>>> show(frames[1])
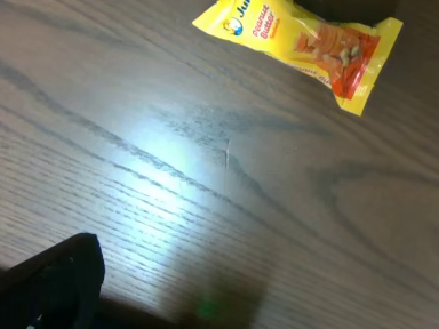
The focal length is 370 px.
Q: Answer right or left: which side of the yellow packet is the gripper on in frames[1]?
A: Left.
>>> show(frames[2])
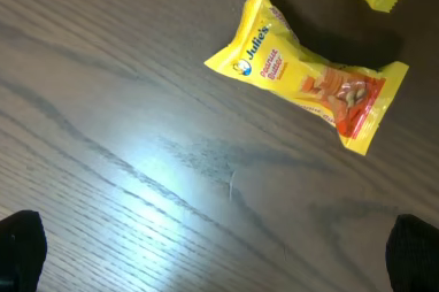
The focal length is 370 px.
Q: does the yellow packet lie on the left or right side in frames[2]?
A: Right.
